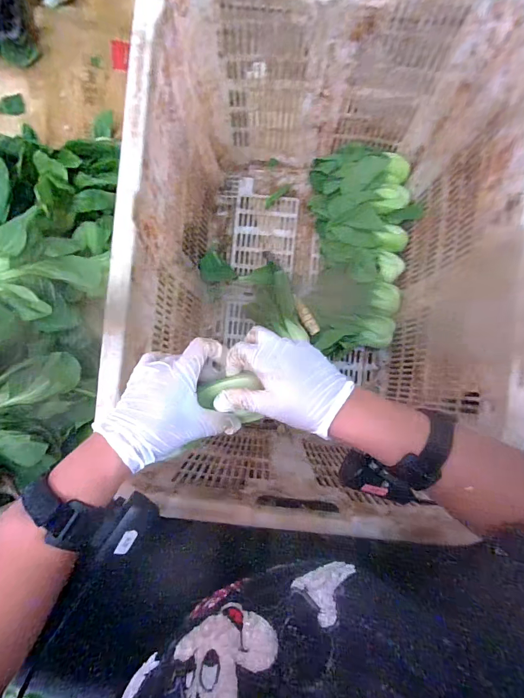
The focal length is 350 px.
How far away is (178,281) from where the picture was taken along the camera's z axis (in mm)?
604

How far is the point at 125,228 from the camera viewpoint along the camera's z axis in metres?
0.41

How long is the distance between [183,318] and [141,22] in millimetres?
378

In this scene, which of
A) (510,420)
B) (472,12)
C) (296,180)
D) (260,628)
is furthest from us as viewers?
(296,180)

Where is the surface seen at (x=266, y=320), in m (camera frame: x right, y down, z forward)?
(0.009, -0.049, 0.704)

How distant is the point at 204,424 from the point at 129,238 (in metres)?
0.23

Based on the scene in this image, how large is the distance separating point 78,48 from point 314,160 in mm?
541

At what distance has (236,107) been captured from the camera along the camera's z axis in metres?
0.68

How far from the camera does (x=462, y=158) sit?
559 millimetres

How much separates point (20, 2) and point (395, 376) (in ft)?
3.33

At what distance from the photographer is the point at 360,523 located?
14.59 inches

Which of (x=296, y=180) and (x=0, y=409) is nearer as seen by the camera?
(x=0, y=409)

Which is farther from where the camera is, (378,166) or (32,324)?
(378,166)

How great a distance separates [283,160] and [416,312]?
0.43 meters

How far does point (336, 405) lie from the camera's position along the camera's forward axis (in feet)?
0.96

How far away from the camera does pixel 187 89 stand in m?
0.55

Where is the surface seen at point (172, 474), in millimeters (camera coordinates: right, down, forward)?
(-117, 171, 448)

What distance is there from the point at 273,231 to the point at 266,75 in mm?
247

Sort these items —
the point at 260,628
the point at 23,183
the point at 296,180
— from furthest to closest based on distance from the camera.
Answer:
the point at 296,180 → the point at 23,183 → the point at 260,628

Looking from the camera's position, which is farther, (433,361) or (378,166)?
(378,166)

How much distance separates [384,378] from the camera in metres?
0.72

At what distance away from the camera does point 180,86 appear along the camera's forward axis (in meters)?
0.52

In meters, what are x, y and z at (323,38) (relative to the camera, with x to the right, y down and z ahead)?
(0.089, -0.439, 0.549)
